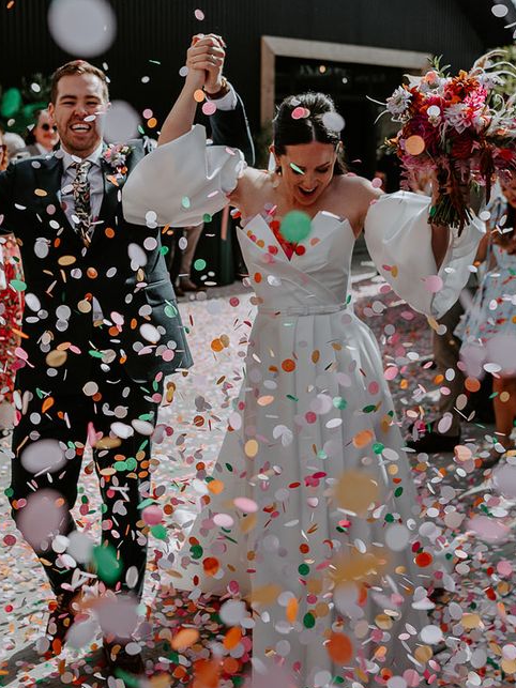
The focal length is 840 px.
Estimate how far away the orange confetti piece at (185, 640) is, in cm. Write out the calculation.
Edges: (172, 648), (196, 630)
Physical size ~ 10.2 cm
Size in pixels = sqrt((196 - 172)**2 + (648 - 630)**2) = 30 px
Depth = focal length * physical size / size in pixels = 840 * 10.2 / 30 = 285.6 cm
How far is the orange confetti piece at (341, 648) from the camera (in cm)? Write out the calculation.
Edges: (339, 632), (339, 664)
Physical size ~ 9.3 cm
Size in pixels = 664 - 632 = 32 px
Depth = focal length * physical size / size in pixels = 840 * 9.3 / 32 = 244.1 cm
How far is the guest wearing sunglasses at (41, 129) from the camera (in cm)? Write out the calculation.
Edges: (43, 109), (43, 154)
Physical size ~ 35.3 cm
Size in pixels = 154 - 109 = 45 px
Depth = focal length * physical size / size in pixels = 840 * 35.3 / 45 = 658.9 cm
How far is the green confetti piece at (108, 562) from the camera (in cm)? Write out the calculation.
Edges: (100, 544), (113, 584)
Physical size ~ 13.7 cm
Size in pixels = sqrt((113 - 100)**2 + (584 - 544)**2) = 42 px
Depth = focal length * physical size / size in pixels = 840 * 13.7 / 42 = 274.0 cm
